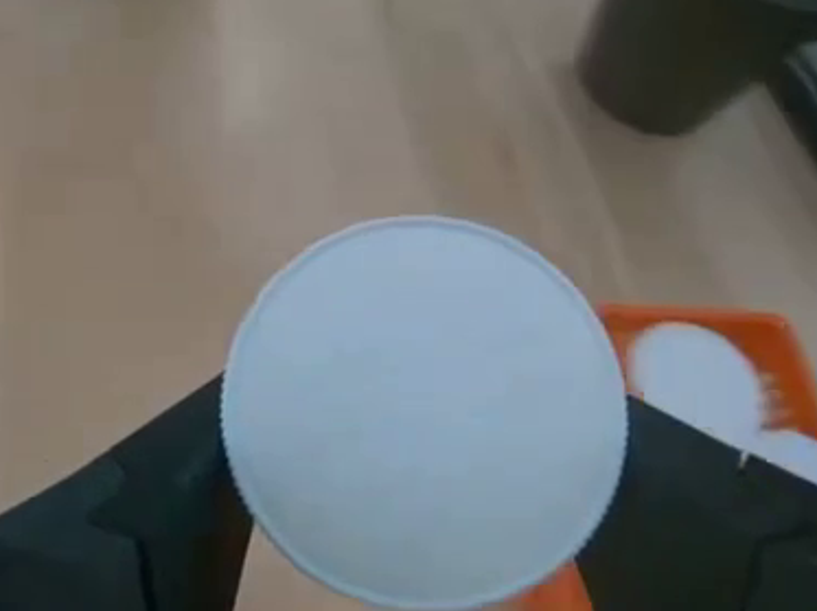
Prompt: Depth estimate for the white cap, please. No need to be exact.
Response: It's about 8 cm away.

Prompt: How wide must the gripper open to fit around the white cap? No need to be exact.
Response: Something like 5 cm.

